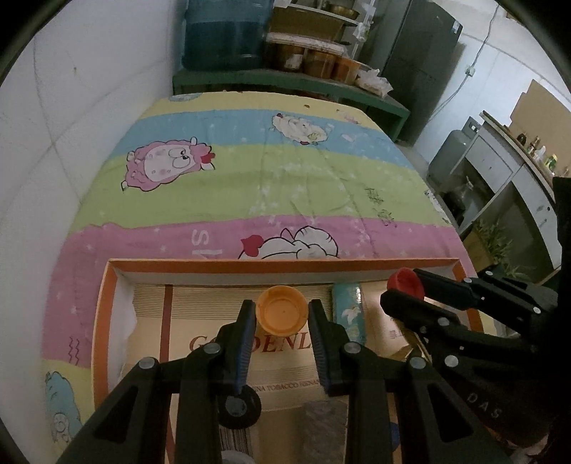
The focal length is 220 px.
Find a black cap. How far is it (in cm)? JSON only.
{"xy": [239, 406], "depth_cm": 9.4}
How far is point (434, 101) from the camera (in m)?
1.30
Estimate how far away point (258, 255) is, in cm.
17.0
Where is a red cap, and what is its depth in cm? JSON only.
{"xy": [405, 280], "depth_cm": 13.6}
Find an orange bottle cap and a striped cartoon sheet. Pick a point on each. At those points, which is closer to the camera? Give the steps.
Orange bottle cap: pixel (283, 309), depth ≈ 12.4 cm
Striped cartoon sheet: pixel (271, 178), depth ≈ 22.3 cm
Comparison: 12.4 < 22.3
Answer: orange bottle cap
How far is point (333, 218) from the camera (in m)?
0.21
